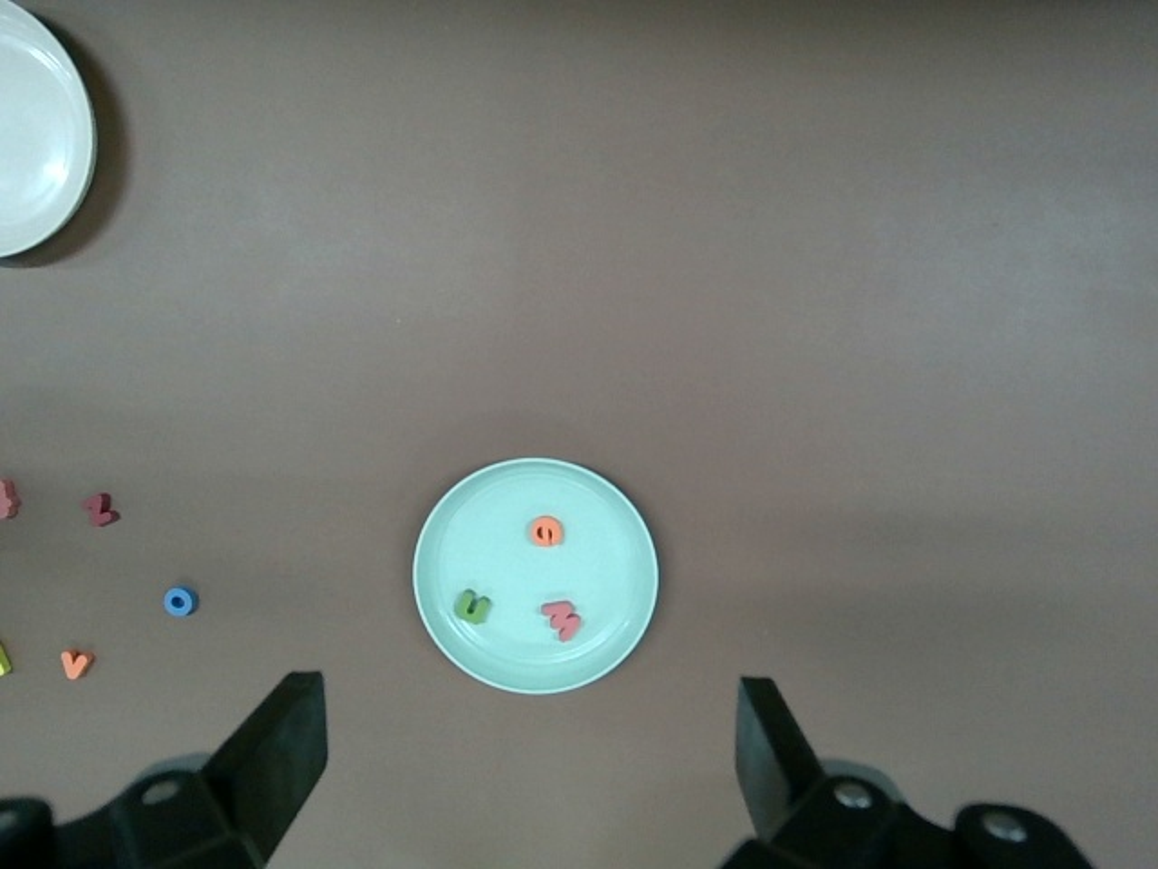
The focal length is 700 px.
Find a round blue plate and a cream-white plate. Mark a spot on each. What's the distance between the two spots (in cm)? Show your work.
Round blue plate: pixel (476, 547), depth ≈ 58.4 cm
Cream-white plate: pixel (46, 109), depth ≈ 55.0 cm
Difference across the image ≈ 48.6 cm
Depth difference = 58.4 - 55.0 = 3.4 cm
Distance = sqrt(difference across the image^2 + depth difference^2) = sqrt(48.6^2 + 3.4^2) = 48.7 cm
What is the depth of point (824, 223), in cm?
54.5
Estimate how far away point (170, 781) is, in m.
0.108
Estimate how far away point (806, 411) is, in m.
0.565
